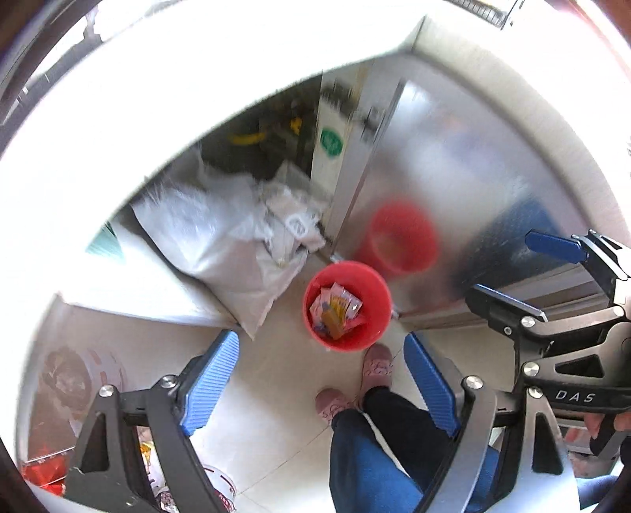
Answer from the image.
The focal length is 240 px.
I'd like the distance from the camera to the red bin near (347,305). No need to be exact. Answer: I'd estimate 72 centimetres.
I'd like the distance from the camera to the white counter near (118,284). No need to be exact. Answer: I'd estimate 16 centimetres.
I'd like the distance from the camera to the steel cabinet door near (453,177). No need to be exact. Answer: I'd estimate 25 centimetres.
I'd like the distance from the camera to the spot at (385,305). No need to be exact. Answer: I'd estimate 60 centimetres.
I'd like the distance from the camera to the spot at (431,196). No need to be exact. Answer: I'd estimate 30 centimetres.
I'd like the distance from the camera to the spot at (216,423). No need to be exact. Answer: I'd estimate 67 centimetres.
